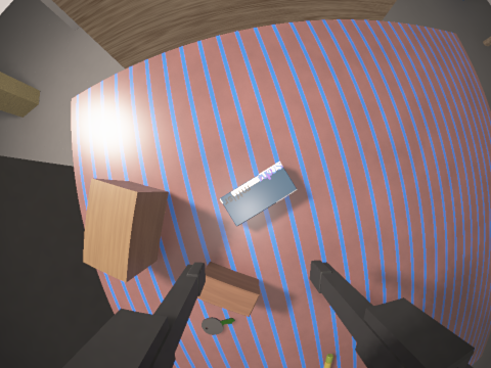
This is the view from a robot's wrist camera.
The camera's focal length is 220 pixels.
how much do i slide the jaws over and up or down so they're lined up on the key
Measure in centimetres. 4.7 cm to the left, 11.8 cm down
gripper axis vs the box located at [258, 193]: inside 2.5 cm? no
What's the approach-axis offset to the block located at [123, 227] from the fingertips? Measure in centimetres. 2.8 cm
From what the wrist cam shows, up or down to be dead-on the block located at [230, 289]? down
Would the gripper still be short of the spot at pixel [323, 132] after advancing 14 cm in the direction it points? no
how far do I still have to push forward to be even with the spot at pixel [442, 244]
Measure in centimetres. 8.3 cm
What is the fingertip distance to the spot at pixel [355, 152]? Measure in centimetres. 18.5 cm
